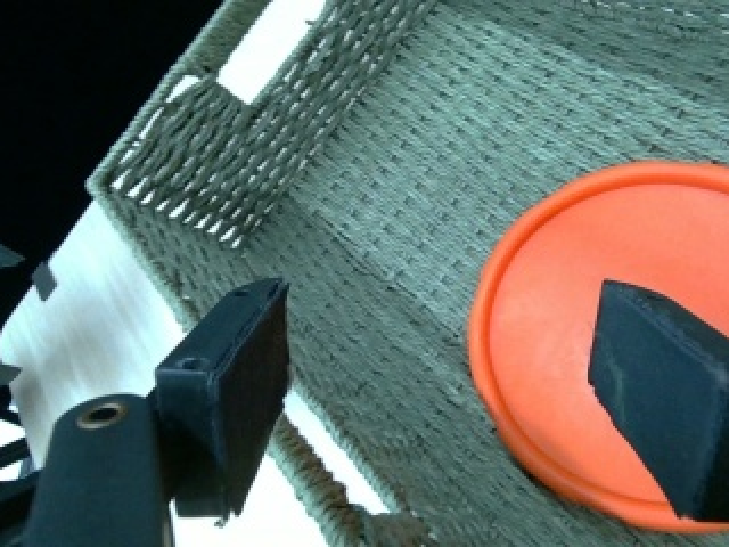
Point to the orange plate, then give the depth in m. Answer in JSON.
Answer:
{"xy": [709, 256], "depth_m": 0.192}

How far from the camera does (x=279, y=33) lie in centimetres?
42.6

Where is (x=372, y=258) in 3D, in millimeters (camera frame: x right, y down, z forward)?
(5, -9, 300)

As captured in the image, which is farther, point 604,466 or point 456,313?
point 456,313

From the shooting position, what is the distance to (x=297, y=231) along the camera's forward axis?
33.8cm

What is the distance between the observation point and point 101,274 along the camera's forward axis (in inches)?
18.25

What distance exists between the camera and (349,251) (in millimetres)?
311

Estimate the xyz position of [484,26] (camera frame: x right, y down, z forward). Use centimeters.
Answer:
(7.6, -15.8, 31.1)

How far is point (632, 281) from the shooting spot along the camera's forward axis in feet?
0.668

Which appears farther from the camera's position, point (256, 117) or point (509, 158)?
point (256, 117)

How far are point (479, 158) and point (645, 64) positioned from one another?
96mm

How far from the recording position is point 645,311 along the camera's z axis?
0.275ft

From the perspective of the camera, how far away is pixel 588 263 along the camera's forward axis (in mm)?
214

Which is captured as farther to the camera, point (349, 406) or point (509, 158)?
point (509, 158)

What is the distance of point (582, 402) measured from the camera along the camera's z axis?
19.7 centimetres

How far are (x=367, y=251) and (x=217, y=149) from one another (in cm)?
10.9

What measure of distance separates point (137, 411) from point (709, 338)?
0.278 feet

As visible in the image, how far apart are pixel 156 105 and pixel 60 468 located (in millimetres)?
252
